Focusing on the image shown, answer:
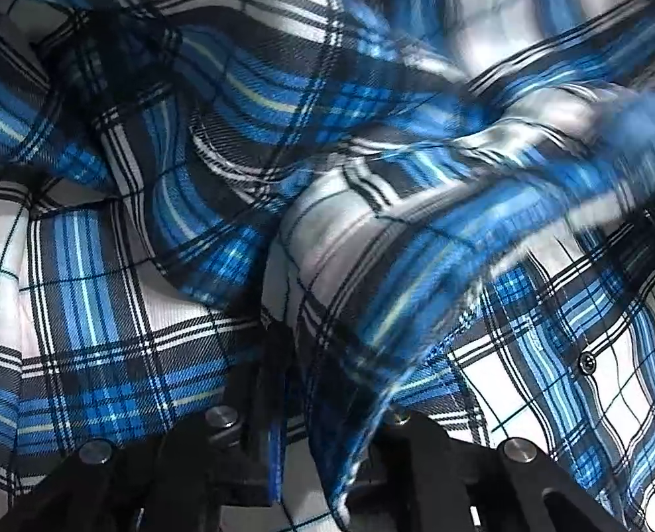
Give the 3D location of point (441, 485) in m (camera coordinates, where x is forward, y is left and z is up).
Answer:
(0.062, -0.020, -0.038)

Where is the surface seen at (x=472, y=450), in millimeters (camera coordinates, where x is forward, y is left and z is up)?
(77, -31, -39)

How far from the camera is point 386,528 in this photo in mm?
72

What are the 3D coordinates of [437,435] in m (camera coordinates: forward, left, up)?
(0.077, -0.023, -0.035)

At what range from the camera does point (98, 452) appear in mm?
65

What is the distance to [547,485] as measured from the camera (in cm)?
6.0

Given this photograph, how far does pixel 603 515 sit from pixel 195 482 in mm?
73

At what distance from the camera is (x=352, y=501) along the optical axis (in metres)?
0.073

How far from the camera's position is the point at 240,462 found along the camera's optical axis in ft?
0.233

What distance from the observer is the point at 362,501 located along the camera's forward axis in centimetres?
7.4

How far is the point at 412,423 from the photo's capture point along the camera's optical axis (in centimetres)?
8.1

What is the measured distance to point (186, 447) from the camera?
0.070m

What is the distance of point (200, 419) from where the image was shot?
79 millimetres
